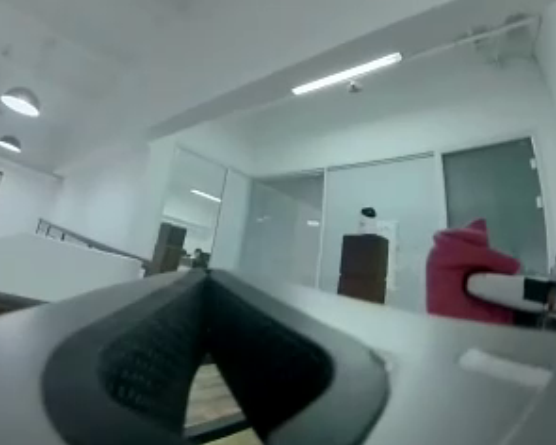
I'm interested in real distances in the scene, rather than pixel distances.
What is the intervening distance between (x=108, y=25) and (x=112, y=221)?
7.366 feet

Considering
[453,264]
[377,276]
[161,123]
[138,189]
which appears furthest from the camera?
[138,189]

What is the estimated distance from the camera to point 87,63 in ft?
8.742

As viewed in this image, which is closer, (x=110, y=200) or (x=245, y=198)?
(x=110, y=200)

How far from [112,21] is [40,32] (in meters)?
1.049

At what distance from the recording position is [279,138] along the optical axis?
375.6 cm

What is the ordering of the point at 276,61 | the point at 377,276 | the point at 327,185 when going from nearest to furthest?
the point at 377,276
the point at 276,61
the point at 327,185

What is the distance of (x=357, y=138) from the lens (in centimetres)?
314.8

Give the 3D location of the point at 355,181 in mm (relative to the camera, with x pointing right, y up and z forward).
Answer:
(836, 409, 3098)

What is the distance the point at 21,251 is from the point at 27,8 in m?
2.913

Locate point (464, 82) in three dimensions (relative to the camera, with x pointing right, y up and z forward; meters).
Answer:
(1.974, 1.262, 2.522)

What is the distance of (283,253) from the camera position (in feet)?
11.368

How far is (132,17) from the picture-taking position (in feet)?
7.063

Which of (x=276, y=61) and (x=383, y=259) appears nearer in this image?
(x=383, y=259)

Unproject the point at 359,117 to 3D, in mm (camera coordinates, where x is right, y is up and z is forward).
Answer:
(974, 1152, 3159)

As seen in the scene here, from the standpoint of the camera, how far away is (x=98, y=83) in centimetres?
306.0

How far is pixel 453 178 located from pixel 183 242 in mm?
2411

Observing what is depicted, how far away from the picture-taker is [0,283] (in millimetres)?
1035

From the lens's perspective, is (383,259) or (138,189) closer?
(383,259)

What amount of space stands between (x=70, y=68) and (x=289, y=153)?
322.1 cm

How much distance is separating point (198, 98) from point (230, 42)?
0.496 meters

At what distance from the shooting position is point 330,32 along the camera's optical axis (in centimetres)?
126.6

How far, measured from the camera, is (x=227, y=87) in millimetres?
1654
